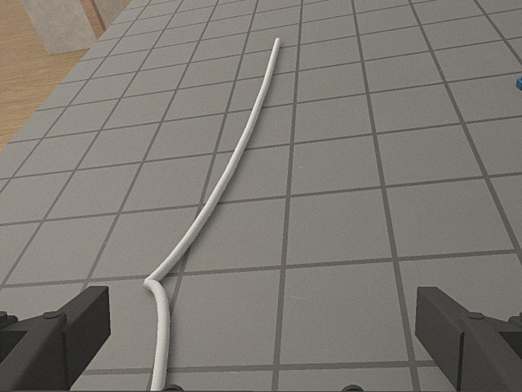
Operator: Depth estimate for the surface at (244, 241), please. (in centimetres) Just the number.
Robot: 23.2
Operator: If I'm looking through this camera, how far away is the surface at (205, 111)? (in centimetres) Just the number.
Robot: 34.4
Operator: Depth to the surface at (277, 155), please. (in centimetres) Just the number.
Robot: 28.2
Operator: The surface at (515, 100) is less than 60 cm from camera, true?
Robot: yes
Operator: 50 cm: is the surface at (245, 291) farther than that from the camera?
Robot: no
